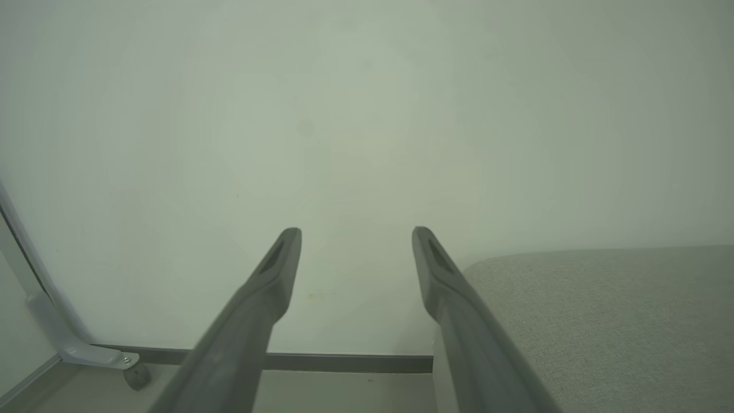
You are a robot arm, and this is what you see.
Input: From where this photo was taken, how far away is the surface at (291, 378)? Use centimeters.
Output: The camera is 63.6 cm from the surface at (291, 378).
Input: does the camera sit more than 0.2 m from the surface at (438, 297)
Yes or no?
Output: No.
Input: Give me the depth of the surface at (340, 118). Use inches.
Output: Estimated at 16.7 in.
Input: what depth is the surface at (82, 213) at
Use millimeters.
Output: That's 536 mm.
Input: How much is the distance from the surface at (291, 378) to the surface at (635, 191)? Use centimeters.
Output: About 74.5 cm.
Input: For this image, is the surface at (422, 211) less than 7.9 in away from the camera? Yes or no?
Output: No.
